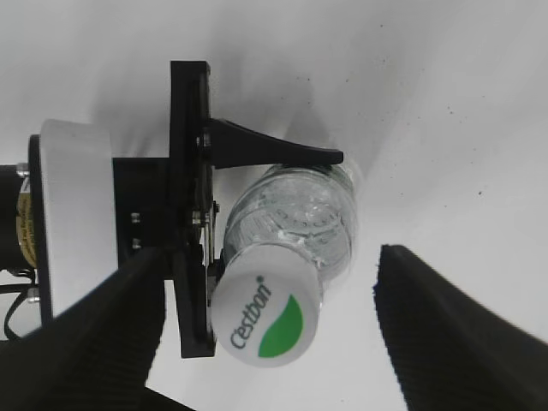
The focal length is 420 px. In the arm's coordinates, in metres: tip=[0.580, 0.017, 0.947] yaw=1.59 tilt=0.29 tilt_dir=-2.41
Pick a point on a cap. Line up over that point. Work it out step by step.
Cap: pixel (267, 318)
Spot straight below the gripper: (272, 278)
Error right in the picture ≈ 0.000 m
Error up in the picture ≈ -0.009 m
Picture right, in the arm's axes = (cos(yaw), sin(yaw)) = (cos(1.59), sin(1.59)) = (-0.019, 1.000)
Picture up, in the arm's axes = (-sin(yaw), cos(yaw)) = (-1.000, -0.019)
Move = error right × picture right + error up × picture up = 0.000 × (-0.019, 1.000) + (-0.009) × (-1.000, -0.019) = (0.009, 0.000) m
New position = tip + move = (0.580, 0.017) + (0.009, 0.000) = (0.589, 0.017) m
Length of the move = √(0.009² + 0.000²) = 0.009 m
Lined up to begin with (within 0.02 m)? 0.009 < 0.02, so yes
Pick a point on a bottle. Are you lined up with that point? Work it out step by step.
Bottle: pixel (295, 213)
Spot straight below the gripper: (272, 278)
Error right in the picture ≈ 0.000 m
Error up in the picture ≈ 0.005 m
Picture right, in the arm's axes = (cos(yaw), sin(yaw)) = (cos(1.59), sin(1.59)) = (-0.019, 1.000)
Picture up, in the arm's axes = (-sin(yaw), cos(yaw)) = (-1.000, -0.019)
Move = error right × picture right + error up × picture up = 0.000 × (-0.019, 1.000) + 0.005 × (-1.000, -0.019) = (-0.005, 0.000) m
New position = tip + move = (0.580, 0.017) + (-0.005, 0.000) = (0.575, 0.017) m
Length of the move = √((-0.005)² + 0.000²) = 0.005 m
Lined up (within 0.02 m)? 0.005 < 0.02, so yes
